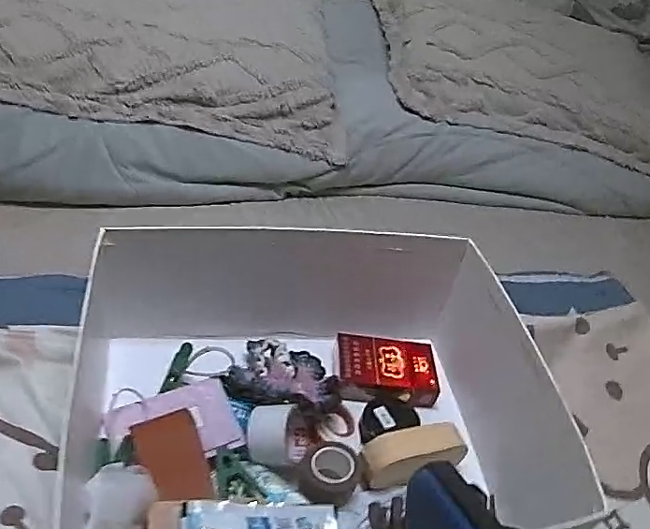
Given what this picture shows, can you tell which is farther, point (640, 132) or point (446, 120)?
point (640, 132)

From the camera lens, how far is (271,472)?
0.38m

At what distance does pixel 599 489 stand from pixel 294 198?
576mm

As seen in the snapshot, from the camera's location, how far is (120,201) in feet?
2.25

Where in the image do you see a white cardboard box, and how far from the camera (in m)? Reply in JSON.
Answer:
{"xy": [528, 347], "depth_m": 0.397}

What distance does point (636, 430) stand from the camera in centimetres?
51.3

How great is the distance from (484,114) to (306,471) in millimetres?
681

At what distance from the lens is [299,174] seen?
0.76m

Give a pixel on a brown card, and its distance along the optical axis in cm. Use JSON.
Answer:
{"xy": [168, 457], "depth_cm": 35.5}

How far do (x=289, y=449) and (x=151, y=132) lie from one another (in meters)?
0.47

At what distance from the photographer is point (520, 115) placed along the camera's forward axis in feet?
2.91

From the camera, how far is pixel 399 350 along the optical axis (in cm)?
49.6

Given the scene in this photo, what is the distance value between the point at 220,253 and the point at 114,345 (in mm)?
126

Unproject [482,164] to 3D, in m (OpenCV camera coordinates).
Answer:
(0.248, -0.153, 0.861)

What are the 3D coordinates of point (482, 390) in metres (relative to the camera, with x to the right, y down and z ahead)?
(0.133, 0.099, 0.454)

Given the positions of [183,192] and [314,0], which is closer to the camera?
[183,192]

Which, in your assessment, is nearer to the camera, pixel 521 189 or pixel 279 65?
pixel 279 65

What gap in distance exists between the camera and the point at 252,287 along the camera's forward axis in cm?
46.5

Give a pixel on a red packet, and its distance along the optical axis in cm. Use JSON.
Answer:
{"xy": [388, 368], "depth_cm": 47.6}

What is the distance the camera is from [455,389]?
0.50 m
